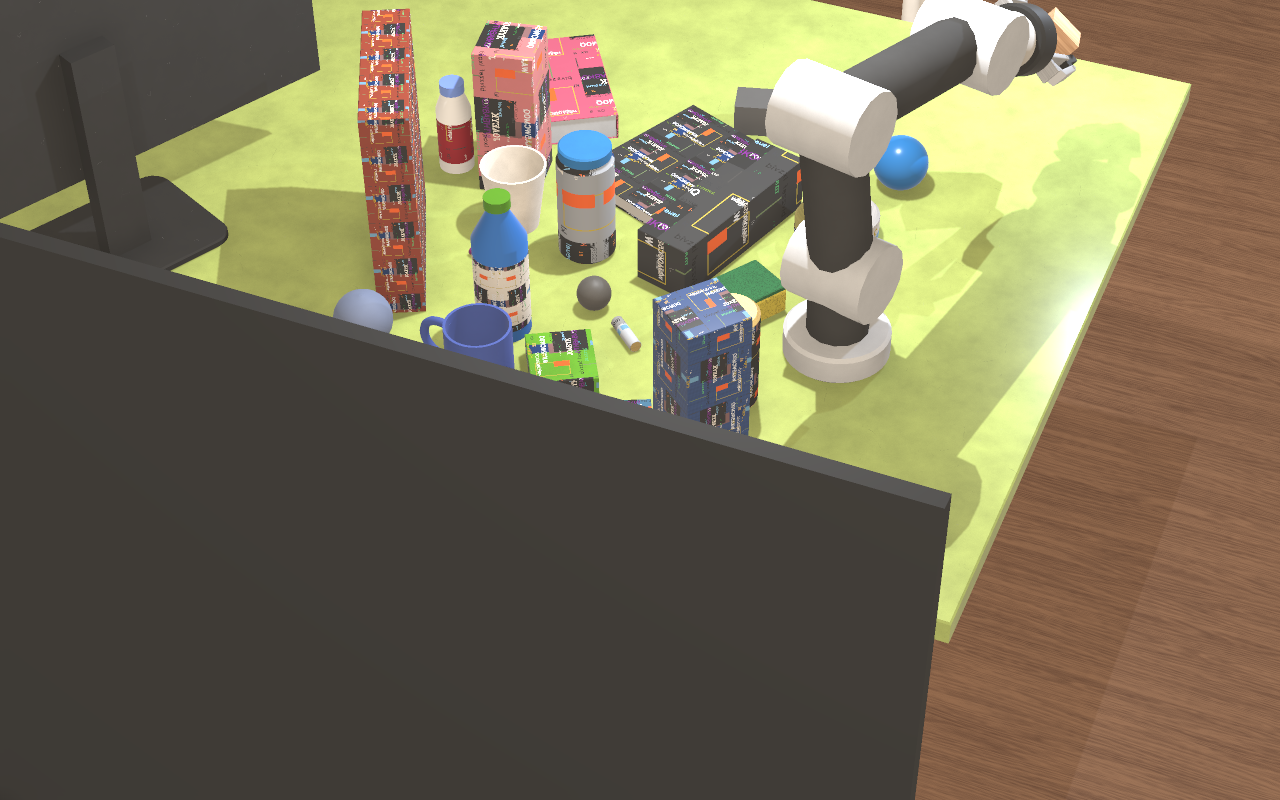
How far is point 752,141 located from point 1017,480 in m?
0.63

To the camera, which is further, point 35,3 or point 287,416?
point 35,3

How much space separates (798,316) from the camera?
2.48m

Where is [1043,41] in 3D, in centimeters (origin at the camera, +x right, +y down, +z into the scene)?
(45.4, -40.4, 252.3)

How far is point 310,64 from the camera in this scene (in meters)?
2.71

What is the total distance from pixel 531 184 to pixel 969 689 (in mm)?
990

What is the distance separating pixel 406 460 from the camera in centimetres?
216.3

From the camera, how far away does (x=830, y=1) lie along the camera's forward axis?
439.6cm

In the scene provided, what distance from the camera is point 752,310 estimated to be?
235.7 cm

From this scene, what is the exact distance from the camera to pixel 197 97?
2.61 metres

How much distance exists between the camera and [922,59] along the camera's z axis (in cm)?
232.0

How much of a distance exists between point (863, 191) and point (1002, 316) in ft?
1.06

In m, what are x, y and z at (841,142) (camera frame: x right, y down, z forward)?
(0.198, -0.253, 2.198)

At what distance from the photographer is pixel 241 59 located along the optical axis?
2.63 meters

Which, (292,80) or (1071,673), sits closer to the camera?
(292,80)

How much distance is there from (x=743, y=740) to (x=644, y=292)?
0.59 m

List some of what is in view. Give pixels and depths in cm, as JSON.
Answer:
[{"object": "monitor", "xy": [132, 102], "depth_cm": 254.9}, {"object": "jar", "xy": [586, 196], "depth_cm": 254.1}]
